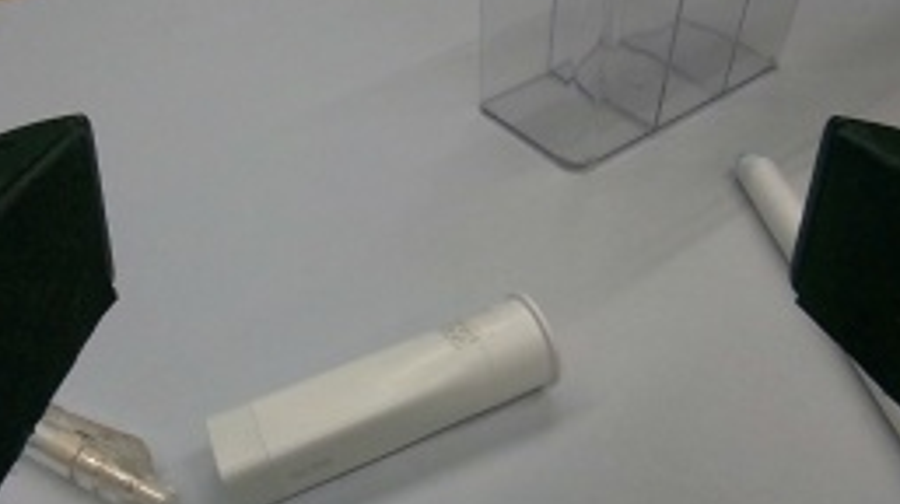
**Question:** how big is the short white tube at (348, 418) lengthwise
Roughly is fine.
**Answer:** 88 mm.

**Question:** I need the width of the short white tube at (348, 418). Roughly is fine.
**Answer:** 23 mm.

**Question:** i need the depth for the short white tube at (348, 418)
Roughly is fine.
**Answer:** 184 mm.

